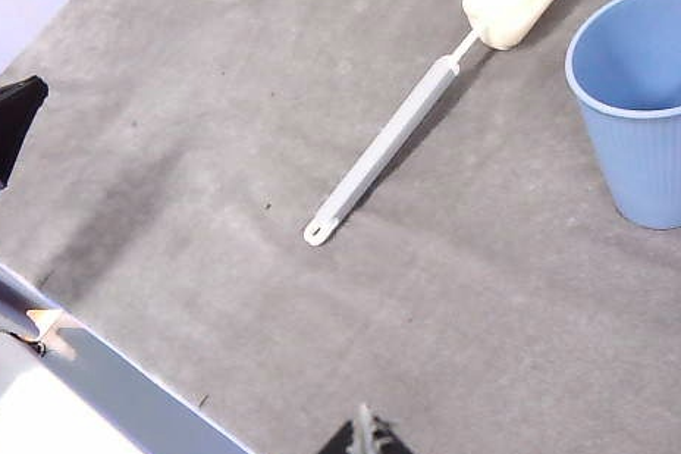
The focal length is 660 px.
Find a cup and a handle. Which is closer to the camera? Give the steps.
Cup: at (662, 65), depth ~ 34.3 cm
Handle: at (443, 72), depth ~ 46.3 cm
Depths: 34.3 < 46.3
Closer to the camera: cup
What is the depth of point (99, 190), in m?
0.59
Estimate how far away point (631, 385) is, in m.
0.34
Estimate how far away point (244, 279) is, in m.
0.48
